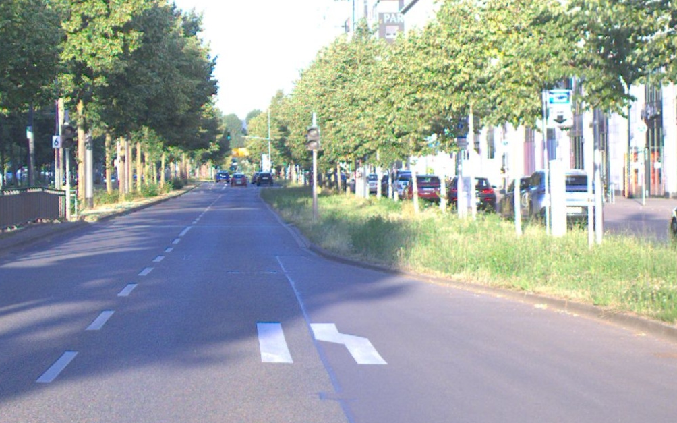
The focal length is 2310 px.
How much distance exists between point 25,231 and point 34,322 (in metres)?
27.7

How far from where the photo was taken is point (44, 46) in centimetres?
5577

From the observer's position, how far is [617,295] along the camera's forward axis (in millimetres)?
26408

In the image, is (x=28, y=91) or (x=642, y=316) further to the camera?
(x=28, y=91)

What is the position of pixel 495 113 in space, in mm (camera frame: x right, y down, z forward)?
(3968, -2453, 58350)

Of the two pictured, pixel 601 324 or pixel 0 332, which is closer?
pixel 0 332

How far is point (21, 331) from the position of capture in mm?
23028

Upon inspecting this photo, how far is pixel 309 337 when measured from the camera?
2271 centimetres

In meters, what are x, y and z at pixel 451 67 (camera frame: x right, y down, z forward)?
(2.79, -3.53, 57.17)

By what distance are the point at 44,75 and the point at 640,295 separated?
33079 mm

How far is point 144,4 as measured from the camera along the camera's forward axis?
7473 centimetres

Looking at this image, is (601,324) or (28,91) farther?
(28,91)

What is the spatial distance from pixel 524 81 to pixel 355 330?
2539cm

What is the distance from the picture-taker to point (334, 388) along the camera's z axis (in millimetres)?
17495

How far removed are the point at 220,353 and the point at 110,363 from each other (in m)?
1.57

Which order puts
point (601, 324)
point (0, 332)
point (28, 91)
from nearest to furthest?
1. point (0, 332)
2. point (601, 324)
3. point (28, 91)

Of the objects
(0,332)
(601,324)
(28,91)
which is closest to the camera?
(0,332)

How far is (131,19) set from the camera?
7463 centimetres

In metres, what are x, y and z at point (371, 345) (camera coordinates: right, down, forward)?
(0.31, 1.26, 21.85)

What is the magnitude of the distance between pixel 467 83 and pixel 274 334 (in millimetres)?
34647

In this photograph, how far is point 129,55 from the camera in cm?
7501

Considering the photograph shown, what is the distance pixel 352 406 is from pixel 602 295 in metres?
11.7

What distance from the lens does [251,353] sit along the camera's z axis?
20.8 m
